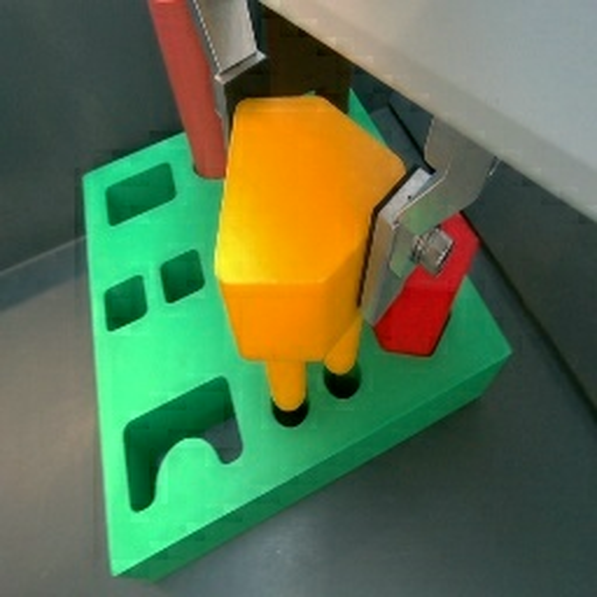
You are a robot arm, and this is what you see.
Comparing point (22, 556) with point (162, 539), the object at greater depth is point (22, 556).
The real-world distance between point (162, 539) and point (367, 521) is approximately 11.8 cm.
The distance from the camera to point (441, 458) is 23.2 cm.
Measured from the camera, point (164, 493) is 18.8 cm away.
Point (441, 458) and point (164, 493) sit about 16.8 cm from each other.
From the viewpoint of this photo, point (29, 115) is 27.3 cm away.
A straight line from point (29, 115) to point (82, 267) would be 9.6 cm long.
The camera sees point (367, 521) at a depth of 22.0 cm.
